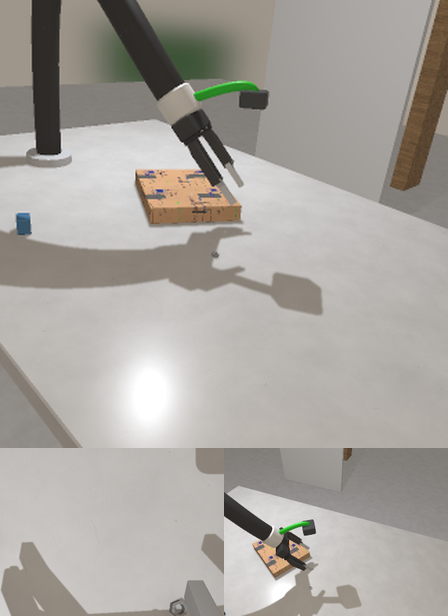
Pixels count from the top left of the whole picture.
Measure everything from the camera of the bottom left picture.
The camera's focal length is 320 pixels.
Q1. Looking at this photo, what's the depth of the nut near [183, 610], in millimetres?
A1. 209

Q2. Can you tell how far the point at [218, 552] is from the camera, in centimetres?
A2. 22.0

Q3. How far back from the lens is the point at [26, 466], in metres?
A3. 0.208

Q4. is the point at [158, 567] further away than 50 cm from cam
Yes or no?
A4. no

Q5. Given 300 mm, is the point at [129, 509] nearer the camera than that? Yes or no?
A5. yes

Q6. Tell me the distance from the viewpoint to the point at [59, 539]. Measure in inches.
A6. 8.1

